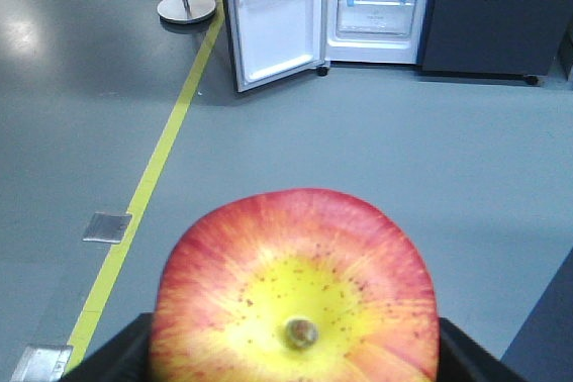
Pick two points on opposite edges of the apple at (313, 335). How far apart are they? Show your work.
Physical size ≈ 6.1 cm
Endpoints: (150, 338), (437, 334)
Size in pixels = √((437 − 150)² + (338 − 334)²) = 287 px
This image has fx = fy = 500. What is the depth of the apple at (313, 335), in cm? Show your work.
Distance from the camera = focal length × physical size / size in pixels = 500 × 6.1 / 287 = 10.6 cm
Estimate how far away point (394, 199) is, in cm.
156.7
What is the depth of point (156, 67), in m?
2.099
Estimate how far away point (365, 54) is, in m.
2.029
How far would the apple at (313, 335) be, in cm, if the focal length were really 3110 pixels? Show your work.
Distance from the camera = focal length × physical size / size in pixels = 3110 × 6.1 / 287 = 66.1 cm
